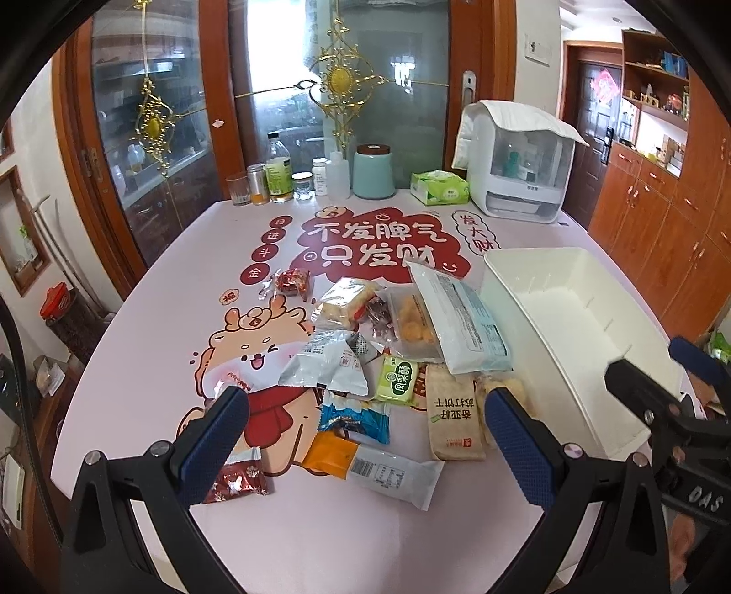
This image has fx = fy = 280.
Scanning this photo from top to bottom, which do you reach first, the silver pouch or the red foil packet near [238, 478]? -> the silver pouch
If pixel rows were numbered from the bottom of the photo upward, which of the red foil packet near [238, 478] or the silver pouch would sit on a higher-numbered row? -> the silver pouch
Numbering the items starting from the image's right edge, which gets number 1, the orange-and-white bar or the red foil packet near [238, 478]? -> the orange-and-white bar
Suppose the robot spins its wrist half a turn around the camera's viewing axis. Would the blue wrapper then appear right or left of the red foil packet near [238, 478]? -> left
